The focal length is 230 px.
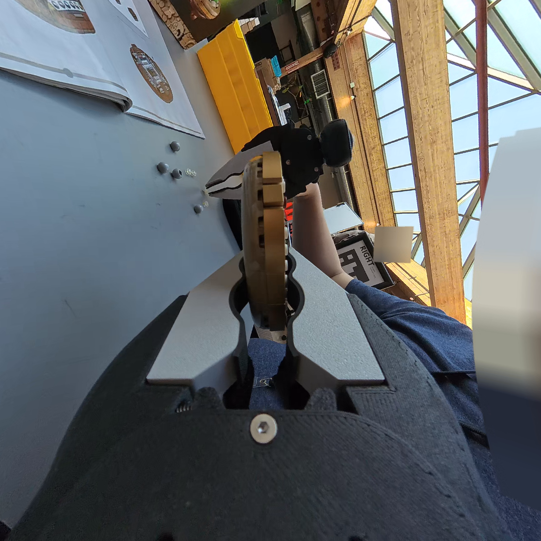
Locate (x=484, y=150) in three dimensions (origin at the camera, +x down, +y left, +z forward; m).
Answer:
(-2.004, -3.561, 3.777)

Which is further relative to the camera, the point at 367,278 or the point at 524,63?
the point at 524,63

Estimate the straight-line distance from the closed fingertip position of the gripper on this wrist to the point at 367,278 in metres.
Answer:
0.81

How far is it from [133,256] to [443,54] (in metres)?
5.23

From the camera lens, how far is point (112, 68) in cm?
16.9

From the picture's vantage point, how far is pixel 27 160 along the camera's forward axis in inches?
4.35

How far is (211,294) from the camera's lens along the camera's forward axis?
0.10 metres

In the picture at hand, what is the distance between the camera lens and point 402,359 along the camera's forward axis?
0.226ft

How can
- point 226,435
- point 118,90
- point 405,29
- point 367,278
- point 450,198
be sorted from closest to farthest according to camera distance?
point 226,435
point 118,90
point 367,278
point 405,29
point 450,198

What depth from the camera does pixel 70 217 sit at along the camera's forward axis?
12.3cm

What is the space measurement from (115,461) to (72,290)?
99 millimetres

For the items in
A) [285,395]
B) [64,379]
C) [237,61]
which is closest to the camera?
[64,379]

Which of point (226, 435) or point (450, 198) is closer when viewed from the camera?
point (226, 435)

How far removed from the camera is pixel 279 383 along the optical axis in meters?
0.25

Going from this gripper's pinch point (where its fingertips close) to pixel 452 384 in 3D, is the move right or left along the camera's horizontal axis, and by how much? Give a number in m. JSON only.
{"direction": "right", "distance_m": 0.202}

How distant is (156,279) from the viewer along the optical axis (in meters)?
0.17

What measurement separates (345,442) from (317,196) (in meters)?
0.40

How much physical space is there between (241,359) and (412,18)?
5.21 m

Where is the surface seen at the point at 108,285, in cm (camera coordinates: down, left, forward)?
(0.8, 9.4, 13.2)

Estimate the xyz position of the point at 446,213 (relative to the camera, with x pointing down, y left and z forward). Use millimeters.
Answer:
(-1063, -3301, 4251)

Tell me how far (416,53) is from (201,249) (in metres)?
5.02

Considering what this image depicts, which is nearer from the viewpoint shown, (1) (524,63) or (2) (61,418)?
(2) (61,418)

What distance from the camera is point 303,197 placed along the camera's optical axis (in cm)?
40.0

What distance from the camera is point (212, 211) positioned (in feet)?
1.03

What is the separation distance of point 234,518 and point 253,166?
0.338 ft

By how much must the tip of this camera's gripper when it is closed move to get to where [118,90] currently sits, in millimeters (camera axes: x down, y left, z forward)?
(-117, 110, 13)

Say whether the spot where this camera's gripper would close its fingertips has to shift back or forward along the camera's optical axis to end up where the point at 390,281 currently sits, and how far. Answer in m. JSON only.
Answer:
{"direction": "forward", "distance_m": 0.678}
